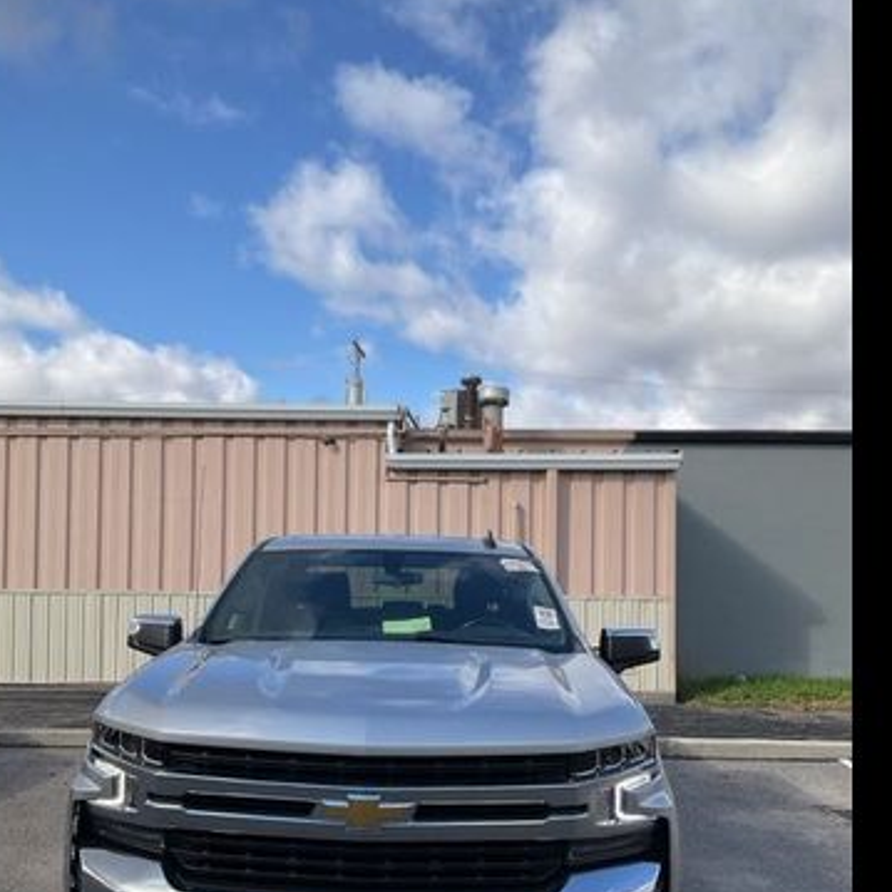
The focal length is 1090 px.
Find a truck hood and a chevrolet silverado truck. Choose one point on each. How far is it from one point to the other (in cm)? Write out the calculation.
Truck hood: at (376, 696), depth ≈ 396.4 cm
Chevrolet silverado truck: at (373, 803), depth ≈ 362.4 cm
Difference across the image ≈ 31.6 cm
Depth difference = 396.4 - 362.4 = 34.0 cm
Straight-line distance = sqrt(difference across the image^2 + depth difference^2) = sqrt(31.6^2 + 34.0^2) = 46.4 cm
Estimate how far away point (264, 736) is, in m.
3.70
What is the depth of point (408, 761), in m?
3.68
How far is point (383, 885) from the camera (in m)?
3.64
